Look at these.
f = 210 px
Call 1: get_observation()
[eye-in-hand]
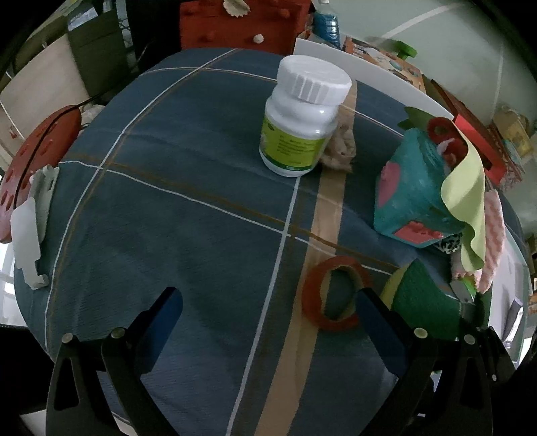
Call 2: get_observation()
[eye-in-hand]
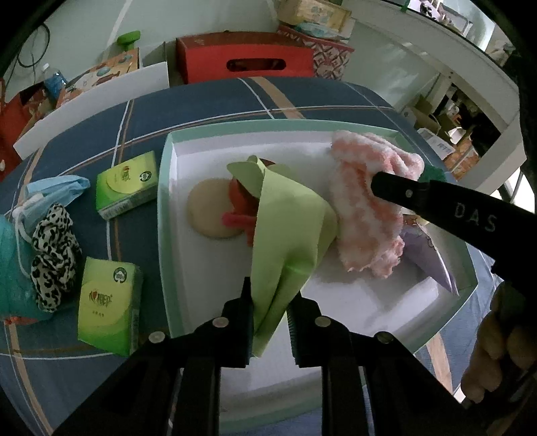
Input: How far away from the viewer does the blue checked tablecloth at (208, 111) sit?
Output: 22.7 cm.
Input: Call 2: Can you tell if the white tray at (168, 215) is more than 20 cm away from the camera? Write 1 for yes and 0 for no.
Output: 0
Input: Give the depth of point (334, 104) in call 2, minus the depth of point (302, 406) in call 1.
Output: 16.7 cm.
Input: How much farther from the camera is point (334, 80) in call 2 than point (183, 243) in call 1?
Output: 20.1 cm.
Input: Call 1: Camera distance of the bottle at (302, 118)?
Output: 12.2 cm.
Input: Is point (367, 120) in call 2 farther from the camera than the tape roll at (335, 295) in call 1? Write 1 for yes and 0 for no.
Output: 1
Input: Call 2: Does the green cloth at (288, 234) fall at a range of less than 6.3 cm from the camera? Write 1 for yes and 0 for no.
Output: 0
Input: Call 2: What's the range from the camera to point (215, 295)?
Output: 13.2 cm.
